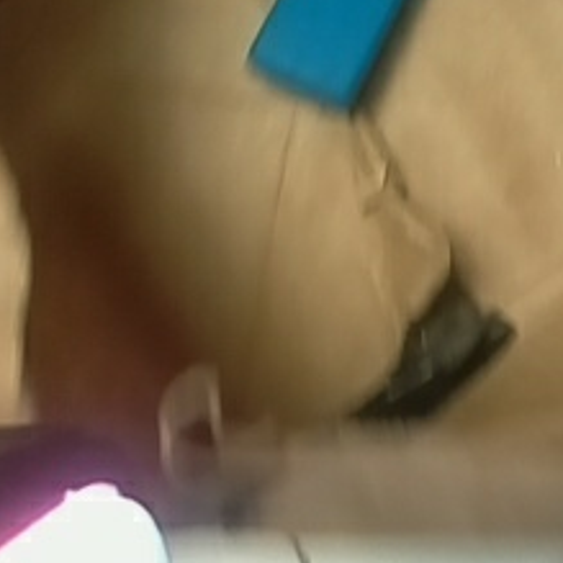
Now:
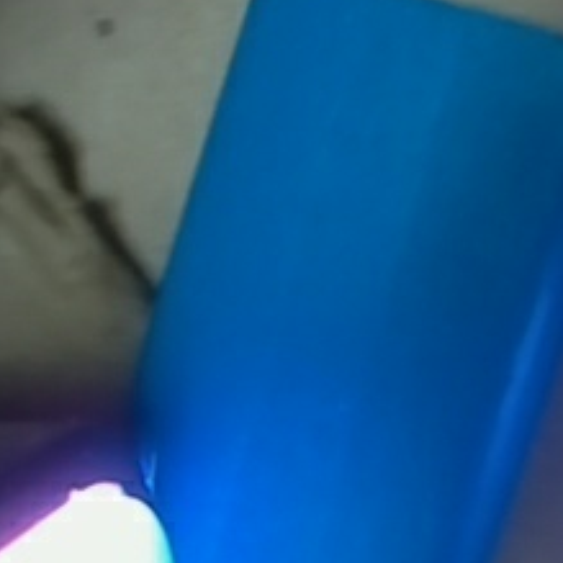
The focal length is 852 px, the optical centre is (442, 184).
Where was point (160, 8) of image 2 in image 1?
out of view
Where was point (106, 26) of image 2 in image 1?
out of view
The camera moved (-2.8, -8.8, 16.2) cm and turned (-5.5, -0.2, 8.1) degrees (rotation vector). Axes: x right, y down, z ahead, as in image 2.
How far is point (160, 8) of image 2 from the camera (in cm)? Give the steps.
Match in image 1: out of view, so can't triangulate
Depth by eye ≈ 7.8 cm
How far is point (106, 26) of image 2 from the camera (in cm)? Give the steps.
Match in image 1: out of view, so can't triangulate
Depth by eye ≈ 7.8 cm
